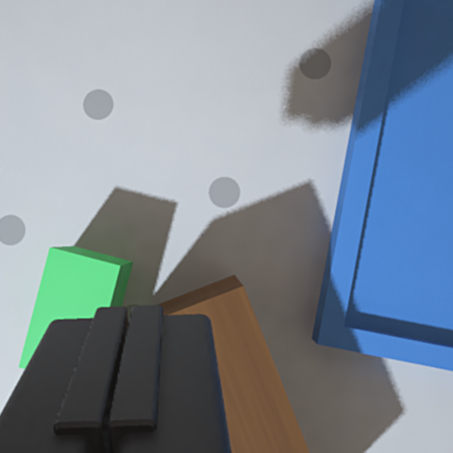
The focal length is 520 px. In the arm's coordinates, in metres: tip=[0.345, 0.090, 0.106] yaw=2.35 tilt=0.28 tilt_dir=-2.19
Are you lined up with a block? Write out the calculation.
Block: pixel (75, 290)
Going straight down, the gripper lands at: (168, 296)
Offset right in the picture ≈ -0.028 m
Offset up in the picture ≈ 0.007 m
Picture right, in the arm's axes = (cos(yaw), sin(yaw)) = (cos(2.35), sin(2.35)) = (-0.703, 0.711)
Picture up, in the arm's axes = (-sin(yaw), cos(yaw)) = (-0.711, -0.703)
Move = offset right × picture right + offset up × picture up = -0.028 × (-0.703, 0.711) + 0.007 × (-0.711, -0.703) = (0.015, -0.025) m
Target = tip + move = (0.345, 0.090) + (0.015, -0.025) = (0.360, 0.065) m
Length of the move = √(0.015² + (-0.025)²) = 0.029 m
Lined up (within 0.02 m)? 0.029 ≥ 0.02, so no
